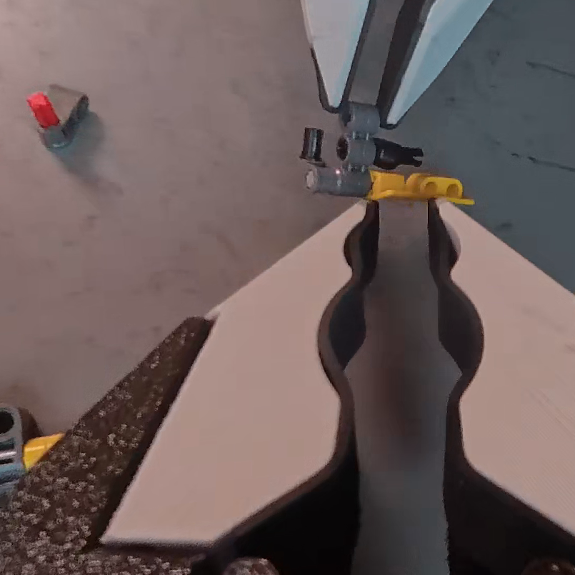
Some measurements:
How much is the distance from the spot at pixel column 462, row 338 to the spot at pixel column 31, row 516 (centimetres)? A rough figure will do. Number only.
7
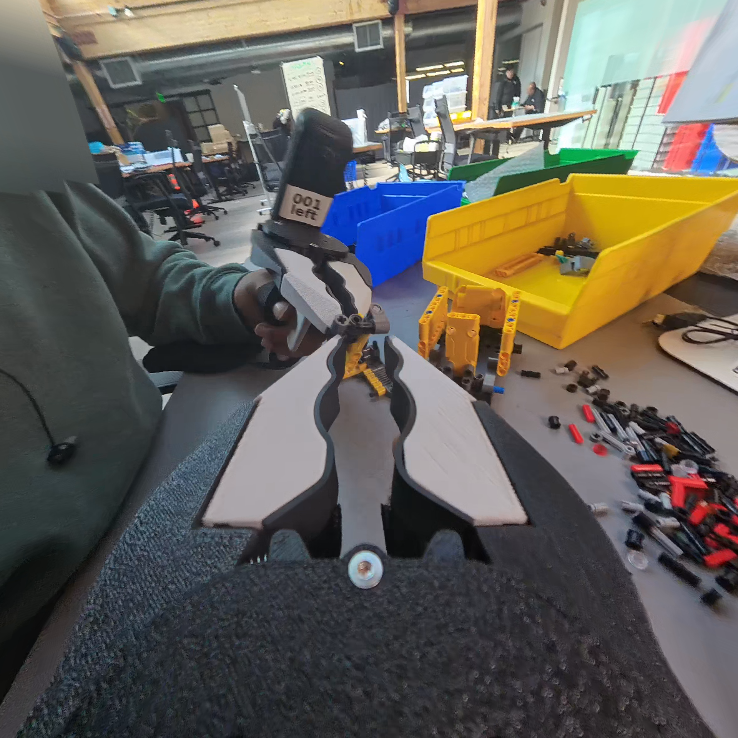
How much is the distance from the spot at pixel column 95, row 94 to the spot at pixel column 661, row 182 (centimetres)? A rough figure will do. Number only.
772
